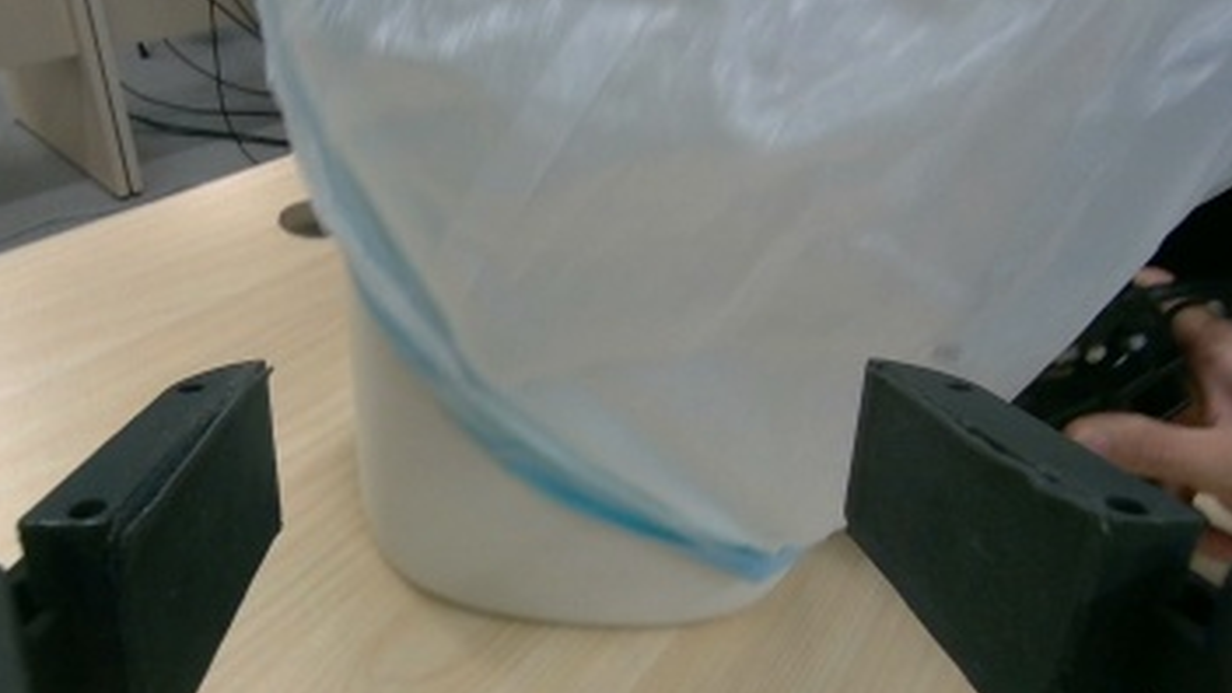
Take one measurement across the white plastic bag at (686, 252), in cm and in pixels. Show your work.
Actual size ~ 17.5 cm
Edge pixels: (348, 252), (1149, 252)
Size in pixels = 1149 - 348 = 801 px
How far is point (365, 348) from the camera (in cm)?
23.2
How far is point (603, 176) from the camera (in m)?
0.144
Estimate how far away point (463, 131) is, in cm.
14.6
